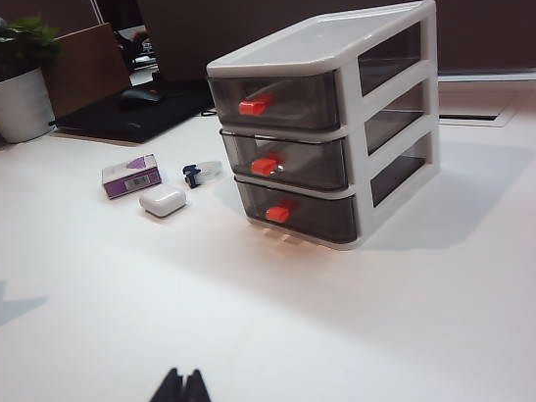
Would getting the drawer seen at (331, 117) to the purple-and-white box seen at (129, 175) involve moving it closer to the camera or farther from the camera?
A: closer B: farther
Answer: B: farther
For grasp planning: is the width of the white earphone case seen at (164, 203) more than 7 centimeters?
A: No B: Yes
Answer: A: No
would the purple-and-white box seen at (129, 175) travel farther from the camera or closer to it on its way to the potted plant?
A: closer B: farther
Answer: B: farther
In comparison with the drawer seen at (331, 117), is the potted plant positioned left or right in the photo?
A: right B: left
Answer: B: left
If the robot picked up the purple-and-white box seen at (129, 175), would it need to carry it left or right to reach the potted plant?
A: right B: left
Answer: B: left
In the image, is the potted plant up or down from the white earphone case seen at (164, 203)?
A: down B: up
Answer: B: up
